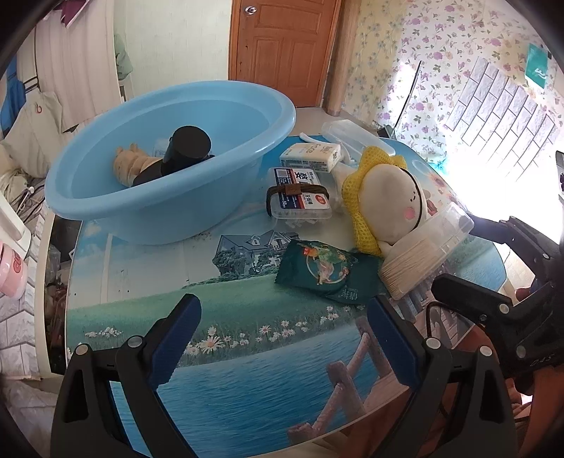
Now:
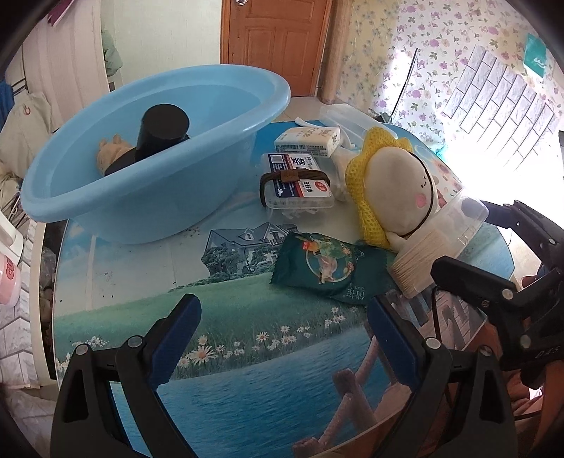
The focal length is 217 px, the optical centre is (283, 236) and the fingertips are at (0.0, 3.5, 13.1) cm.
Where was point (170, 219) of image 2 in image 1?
[185, 225]
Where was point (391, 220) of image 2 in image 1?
[382, 230]
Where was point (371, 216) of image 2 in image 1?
[364, 227]
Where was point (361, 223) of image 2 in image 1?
[355, 233]
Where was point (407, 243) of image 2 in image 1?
[395, 251]
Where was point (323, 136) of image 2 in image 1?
[324, 153]
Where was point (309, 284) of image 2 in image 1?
[309, 285]
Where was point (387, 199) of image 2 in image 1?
[379, 211]
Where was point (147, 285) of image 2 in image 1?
[162, 282]
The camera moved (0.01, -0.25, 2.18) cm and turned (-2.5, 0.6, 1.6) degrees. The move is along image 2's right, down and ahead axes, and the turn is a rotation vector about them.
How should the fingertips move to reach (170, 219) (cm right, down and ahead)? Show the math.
Same point in image 1: (185, 225)
Lens distortion: too large to triangulate
Depth ≈ 13.1 cm
Right of the camera ≈ -7.6 cm
Down from the camera ≈ -1.1 cm
From the fingertips = (right, down, depth) − fingertips = (-7.6, -1.1, 13.1) − (0.0, 3.5, 13.1) = (-7.6, -4.6, 0.0) cm
Between the fingers? no
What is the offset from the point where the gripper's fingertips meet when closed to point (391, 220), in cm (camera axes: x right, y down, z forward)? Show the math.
Same point in image 1: (382, 230)
Lens distortion: too large to triangulate
Depth ≈ 15.4 cm
Right of the camera ≈ 8.4 cm
Down from the camera ≈ -1.3 cm
From the fingertips = (right, down, depth) − fingertips = (8.4, -1.3, 15.4) − (0.0, 3.5, 13.1) = (8.4, -4.8, 2.3) cm
Between the fingers? no
